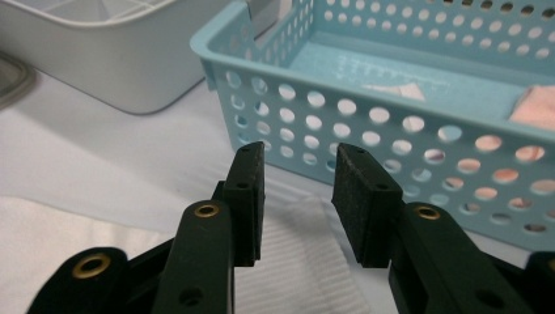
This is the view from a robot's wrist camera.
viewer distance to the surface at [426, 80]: 259 mm.
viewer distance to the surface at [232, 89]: 152 mm.
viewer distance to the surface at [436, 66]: 270 mm.
